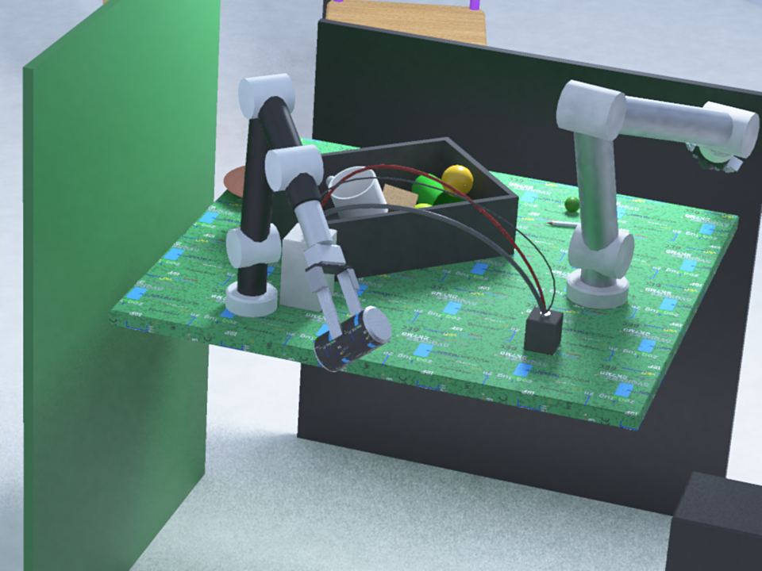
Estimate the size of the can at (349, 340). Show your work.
True size ≈ 13.3 cm
Edge pixels: (318, 359), (387, 318)
Apparent size = √((387 - 318)² + (359 - 318)²) = 80 px
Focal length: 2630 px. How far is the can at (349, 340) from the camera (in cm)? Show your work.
Depth = focal length · true size / apparent size = 2630 · 13.3 / 80 = 437.2 cm
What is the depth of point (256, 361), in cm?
636.1
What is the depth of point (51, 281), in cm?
477.4
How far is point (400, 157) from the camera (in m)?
5.126
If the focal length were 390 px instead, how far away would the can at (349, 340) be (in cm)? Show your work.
Depth = focal length · true size / apparent size = 390 · 13.3 / 80 = 64.8 cm
